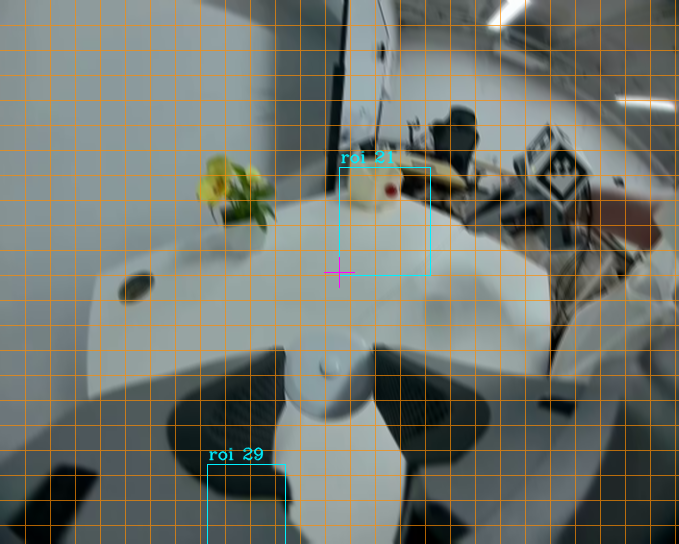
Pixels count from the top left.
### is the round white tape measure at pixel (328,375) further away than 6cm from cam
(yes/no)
Yes.

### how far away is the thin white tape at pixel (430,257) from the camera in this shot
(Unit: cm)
37.4cm.

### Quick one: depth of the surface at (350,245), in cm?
37.4cm.

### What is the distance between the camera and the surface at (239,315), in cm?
23.7cm.

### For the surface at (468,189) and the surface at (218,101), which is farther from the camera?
The surface at (468,189).

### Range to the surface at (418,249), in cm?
38.9cm.

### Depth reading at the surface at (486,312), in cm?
28.2cm.

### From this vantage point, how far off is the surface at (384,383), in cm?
8.9cm.

